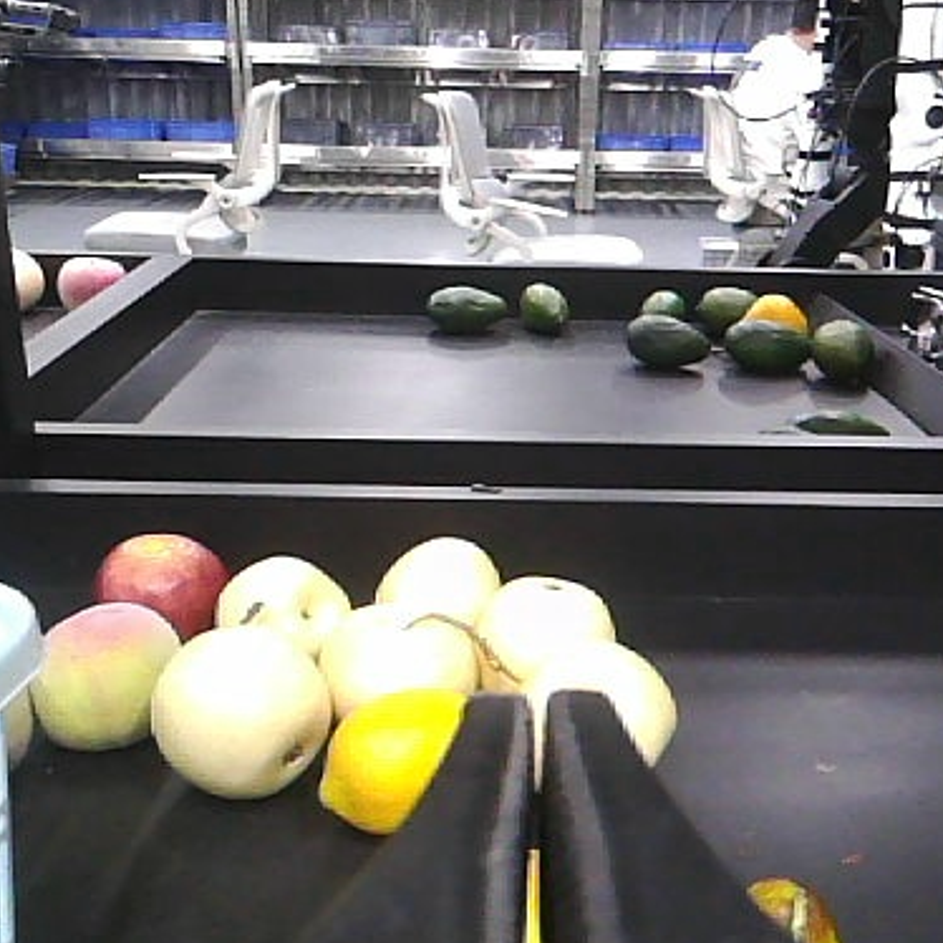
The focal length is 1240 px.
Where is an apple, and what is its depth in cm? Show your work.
Position in the image: (107, 656)
Endpoints: (73, 747), (125, 602)
Apparent span = √((125 - 73)² + (747 - 602)²) = 154 px
Real span ≈ 8.0 cm
Distance from the camera = focal length × real span / apparent span = 1240 × 8.0 / 154 = 64.4 cm
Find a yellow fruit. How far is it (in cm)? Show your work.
Position in the image: (387, 750)
Endpoints: (350, 821), (416, 690)
Apparent span = √((416 - 350)² + (821 - 690)²) = 147 px
Real span ≈ 6.6 cm
Distance from the camera = focal length × real span / apparent span = 1240 × 6.6 / 147 = 55.7 cm
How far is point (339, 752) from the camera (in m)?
0.58
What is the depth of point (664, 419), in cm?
120.7
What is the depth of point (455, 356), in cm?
142.2
